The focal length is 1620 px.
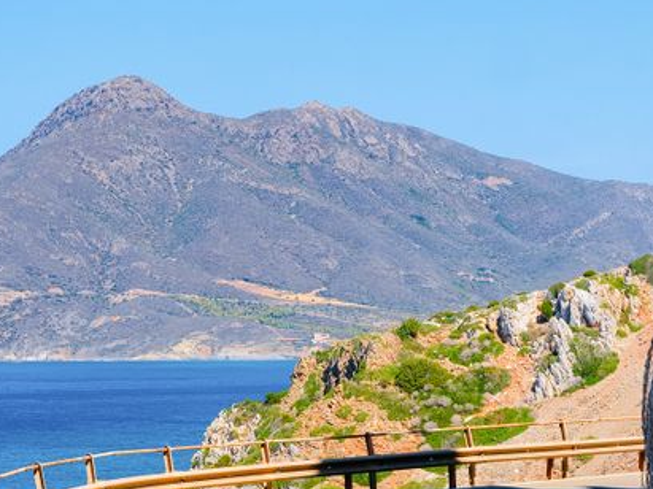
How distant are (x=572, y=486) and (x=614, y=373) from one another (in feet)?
70.5

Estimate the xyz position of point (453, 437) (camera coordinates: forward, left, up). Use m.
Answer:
(52.45, -4.12, -6.26)

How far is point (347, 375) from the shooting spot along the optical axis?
202 feet

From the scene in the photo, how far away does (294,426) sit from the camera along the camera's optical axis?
57.0 m

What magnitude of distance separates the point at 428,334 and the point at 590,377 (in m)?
8.09

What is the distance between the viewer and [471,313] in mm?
67296

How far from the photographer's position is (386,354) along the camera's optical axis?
61.6m

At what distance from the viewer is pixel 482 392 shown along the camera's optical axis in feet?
193

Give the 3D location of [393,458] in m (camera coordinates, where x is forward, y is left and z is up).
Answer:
(33.30, -1.38, -4.41)

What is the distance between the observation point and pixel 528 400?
190 ft

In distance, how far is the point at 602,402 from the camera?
173ft

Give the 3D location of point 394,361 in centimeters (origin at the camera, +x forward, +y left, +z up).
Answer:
(6084, -256, -439)

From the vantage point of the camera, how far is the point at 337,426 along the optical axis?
186ft

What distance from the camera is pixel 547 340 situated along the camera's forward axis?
60624mm
